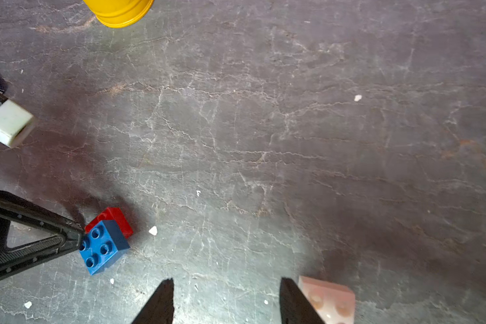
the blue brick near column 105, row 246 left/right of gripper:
left
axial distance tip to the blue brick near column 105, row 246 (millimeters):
83
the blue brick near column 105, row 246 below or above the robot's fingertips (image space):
above
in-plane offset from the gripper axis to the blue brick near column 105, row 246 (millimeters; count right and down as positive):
(-105, 57)
